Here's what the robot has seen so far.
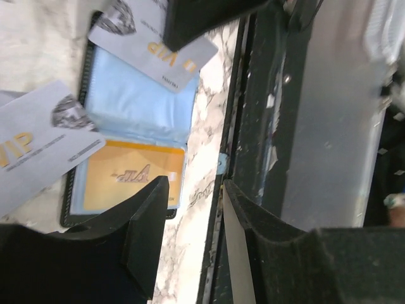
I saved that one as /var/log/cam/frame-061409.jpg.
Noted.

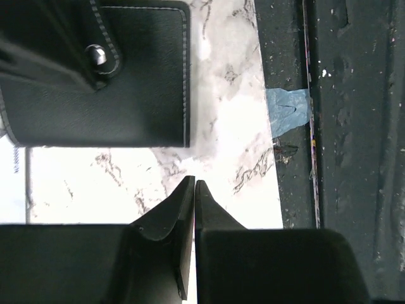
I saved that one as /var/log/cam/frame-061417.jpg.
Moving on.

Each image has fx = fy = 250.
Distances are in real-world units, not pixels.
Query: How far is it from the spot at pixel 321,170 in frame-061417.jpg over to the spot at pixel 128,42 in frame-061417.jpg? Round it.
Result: approximately 6 inches
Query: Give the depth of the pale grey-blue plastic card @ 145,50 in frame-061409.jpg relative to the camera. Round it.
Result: approximately 7 inches
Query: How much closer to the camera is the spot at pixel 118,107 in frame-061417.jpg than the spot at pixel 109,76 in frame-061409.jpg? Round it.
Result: 2 inches
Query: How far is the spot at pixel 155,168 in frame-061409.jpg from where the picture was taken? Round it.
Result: approximately 9 inches
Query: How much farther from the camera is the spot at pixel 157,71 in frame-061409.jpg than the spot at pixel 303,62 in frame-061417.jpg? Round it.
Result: 2 inches
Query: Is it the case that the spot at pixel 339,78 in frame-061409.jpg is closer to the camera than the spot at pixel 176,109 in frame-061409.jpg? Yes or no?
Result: no
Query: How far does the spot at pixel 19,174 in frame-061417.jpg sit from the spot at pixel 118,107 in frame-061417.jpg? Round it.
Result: approximately 4 inches
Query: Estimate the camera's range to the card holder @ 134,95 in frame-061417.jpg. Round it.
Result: approximately 5 inches
